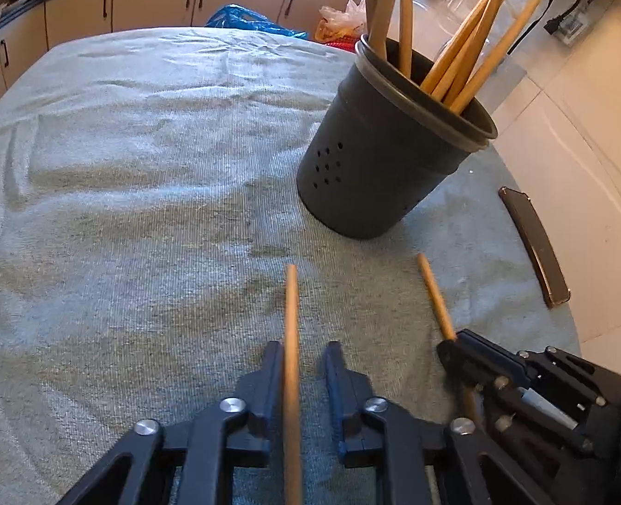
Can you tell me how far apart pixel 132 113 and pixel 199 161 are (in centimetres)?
8.3

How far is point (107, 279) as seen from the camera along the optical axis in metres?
0.112

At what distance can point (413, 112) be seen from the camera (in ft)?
0.317

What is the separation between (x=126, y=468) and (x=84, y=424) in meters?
0.060

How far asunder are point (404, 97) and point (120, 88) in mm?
238

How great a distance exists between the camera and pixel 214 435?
0.061 metres

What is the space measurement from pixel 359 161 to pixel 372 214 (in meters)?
0.035

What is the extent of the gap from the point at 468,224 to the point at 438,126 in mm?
166

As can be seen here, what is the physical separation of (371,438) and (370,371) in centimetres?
6.9

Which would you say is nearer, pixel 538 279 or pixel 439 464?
pixel 439 464

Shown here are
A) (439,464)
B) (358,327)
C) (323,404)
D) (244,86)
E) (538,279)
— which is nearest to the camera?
(439,464)

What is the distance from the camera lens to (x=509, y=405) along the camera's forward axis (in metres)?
0.092

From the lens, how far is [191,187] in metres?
0.153

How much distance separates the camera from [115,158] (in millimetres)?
144

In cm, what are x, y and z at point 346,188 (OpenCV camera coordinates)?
(1.9, -3.3, 14.4)

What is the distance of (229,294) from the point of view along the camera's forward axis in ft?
0.428

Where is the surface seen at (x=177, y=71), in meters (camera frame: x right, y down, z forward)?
(-0.124, -0.177, 0.211)

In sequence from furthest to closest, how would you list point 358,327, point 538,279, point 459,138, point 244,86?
point 538,279 → point 244,86 → point 358,327 → point 459,138

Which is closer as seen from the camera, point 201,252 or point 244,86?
point 201,252

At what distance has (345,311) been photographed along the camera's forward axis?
0.147 metres

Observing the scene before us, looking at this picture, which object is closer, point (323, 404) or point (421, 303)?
point (323, 404)

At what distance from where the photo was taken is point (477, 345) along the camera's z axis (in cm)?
14.2

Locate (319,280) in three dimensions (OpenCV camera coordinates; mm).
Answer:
(5, 15, 151)
